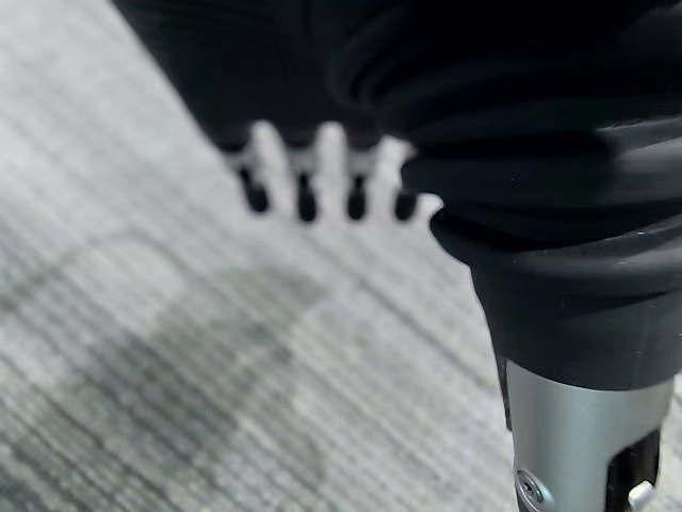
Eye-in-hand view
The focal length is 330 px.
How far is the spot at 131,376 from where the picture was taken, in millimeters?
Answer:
206 mm
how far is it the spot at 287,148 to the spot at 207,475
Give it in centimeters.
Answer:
19.1 cm
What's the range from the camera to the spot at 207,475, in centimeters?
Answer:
20.0 cm
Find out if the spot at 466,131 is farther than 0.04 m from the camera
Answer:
yes
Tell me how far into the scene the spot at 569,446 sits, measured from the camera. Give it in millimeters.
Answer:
81 mm
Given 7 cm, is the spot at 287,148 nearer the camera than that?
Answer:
no
